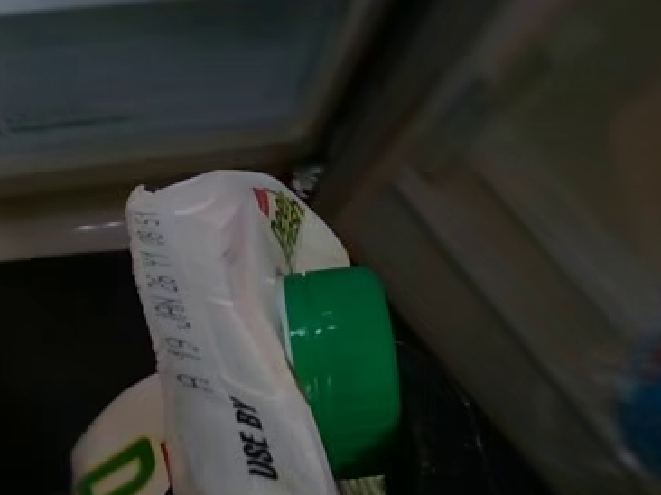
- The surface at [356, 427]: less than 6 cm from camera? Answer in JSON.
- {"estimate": false}
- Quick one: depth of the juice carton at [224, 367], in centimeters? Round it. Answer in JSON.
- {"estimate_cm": 7}
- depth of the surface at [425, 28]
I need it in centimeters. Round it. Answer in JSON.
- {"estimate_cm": 39}
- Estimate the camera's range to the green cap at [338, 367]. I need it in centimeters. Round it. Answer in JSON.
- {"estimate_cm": 8}
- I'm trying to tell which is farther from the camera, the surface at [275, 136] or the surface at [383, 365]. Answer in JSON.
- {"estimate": "surface at [275, 136]"}
